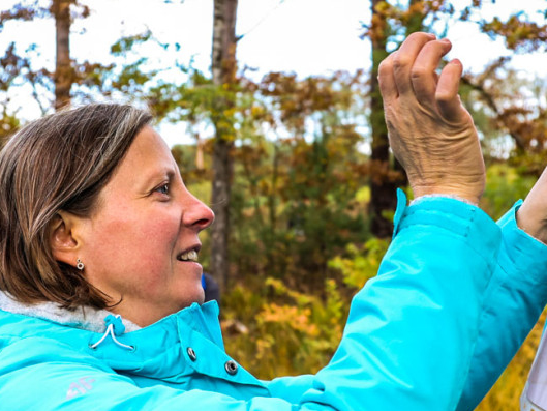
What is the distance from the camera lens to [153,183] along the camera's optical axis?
1411mm

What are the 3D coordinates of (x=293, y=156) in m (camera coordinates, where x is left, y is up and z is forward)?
(-0.29, 0.71, 11.31)

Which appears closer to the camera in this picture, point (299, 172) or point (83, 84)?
point (83, 84)

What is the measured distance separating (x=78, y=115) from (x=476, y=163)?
29.6 inches

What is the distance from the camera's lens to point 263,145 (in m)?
11.4

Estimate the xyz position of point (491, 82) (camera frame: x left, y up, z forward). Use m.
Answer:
(-2.61, 1.47, 9.13)

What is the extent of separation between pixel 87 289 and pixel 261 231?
32.5 feet

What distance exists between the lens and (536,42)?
582 centimetres

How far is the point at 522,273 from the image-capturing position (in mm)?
1231

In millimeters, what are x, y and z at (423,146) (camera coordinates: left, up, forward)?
(-226, 88, 1147)

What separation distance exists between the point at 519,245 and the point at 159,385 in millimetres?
622

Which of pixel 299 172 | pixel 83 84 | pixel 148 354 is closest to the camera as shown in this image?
pixel 148 354

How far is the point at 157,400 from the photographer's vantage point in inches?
41.1

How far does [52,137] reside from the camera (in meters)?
1.43

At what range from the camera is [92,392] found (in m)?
1.04

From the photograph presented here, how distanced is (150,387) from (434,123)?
1.88 ft

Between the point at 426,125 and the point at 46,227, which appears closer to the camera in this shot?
the point at 426,125

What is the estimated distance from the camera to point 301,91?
937 centimetres

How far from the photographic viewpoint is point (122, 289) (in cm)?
135

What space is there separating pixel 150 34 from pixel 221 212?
2328 millimetres

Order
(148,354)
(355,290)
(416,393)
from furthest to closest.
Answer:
1. (355,290)
2. (148,354)
3. (416,393)

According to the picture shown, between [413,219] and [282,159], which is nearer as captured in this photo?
[413,219]

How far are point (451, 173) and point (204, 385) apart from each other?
0.56m
